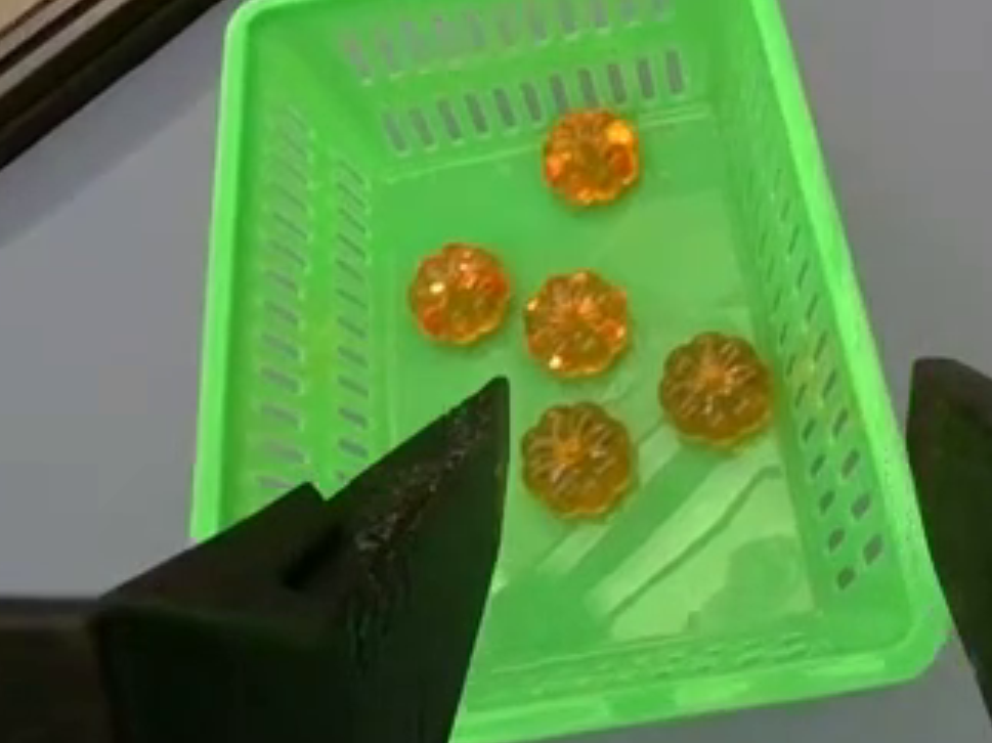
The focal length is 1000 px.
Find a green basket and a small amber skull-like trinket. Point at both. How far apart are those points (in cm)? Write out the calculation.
Green basket: pixel (729, 600), depth ≈ 19.7 cm
Small amber skull-like trinket: pixel (578, 471), depth ≈ 20.7 cm
Difference in the image plane ≈ 3.8 cm
Depth difference = 20.7 - 19.7 = 1.0 cm
Total distance = √(difference in the image plane² + depth difference²) = √(3.8² + 1.0²) = 3.9 cm
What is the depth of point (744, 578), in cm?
19.8
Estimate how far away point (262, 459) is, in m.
0.180
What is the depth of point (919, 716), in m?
0.183
